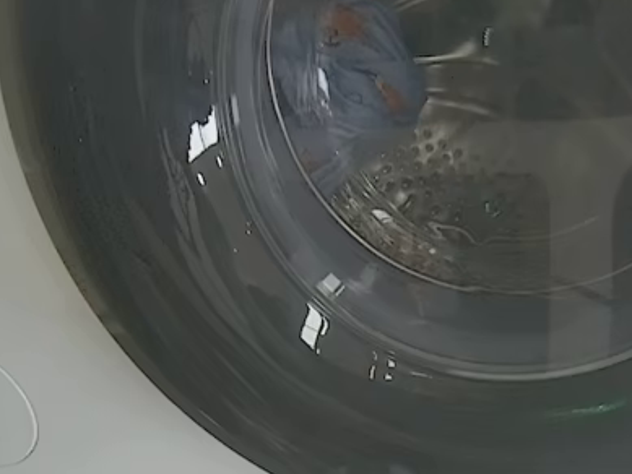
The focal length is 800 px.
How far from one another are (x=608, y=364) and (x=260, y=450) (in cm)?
20.0

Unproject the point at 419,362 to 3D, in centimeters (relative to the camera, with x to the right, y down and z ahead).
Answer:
(5.8, 7.1, 43.6)

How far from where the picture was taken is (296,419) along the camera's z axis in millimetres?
435

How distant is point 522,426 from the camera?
0.417m

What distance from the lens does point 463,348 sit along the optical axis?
44.3cm

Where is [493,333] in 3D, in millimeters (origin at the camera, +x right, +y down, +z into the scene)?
(102, 56, 446)

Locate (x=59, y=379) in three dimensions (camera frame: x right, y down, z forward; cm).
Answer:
(-16.7, 9.4, 52.3)

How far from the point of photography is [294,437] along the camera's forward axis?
1.437 ft

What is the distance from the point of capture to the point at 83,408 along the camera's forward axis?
52.8cm

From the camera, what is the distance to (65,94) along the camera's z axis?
1.301ft

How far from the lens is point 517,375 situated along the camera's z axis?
16.57 inches

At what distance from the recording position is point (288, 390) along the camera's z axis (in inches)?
17.05

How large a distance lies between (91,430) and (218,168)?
0.223 metres

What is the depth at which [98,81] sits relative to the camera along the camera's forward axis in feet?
1.293
